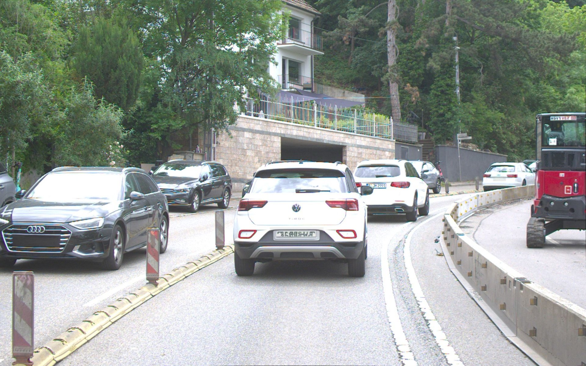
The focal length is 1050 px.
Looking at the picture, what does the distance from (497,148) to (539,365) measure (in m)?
66.7

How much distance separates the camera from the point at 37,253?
48.0 feet

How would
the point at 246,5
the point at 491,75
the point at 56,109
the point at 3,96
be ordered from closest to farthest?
the point at 3,96 → the point at 56,109 → the point at 246,5 → the point at 491,75

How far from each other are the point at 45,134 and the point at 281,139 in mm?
19347

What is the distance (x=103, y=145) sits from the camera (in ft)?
98.8

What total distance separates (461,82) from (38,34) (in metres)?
37.9

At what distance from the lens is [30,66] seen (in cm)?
2523

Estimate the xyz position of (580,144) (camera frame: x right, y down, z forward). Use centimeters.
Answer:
(529, -63, 1915)

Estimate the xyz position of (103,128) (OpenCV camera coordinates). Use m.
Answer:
(-5.31, -1.43, 29.53)

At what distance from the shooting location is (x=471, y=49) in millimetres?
72932

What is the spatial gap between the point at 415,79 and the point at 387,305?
55540 mm

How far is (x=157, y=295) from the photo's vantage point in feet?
39.0

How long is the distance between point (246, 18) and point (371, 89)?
116 feet

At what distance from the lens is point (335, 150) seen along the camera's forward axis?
58747 mm

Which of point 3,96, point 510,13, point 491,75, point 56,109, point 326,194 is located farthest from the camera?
point 491,75

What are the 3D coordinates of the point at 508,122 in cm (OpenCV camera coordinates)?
(1513, -397, 7287)

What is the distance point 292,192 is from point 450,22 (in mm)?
50260

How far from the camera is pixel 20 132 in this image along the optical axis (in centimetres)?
2461

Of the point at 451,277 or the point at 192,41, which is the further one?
the point at 192,41

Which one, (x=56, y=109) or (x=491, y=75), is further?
(x=491, y=75)

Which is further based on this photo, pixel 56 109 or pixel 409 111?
pixel 409 111

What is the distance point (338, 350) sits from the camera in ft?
28.9

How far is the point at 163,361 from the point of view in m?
8.28
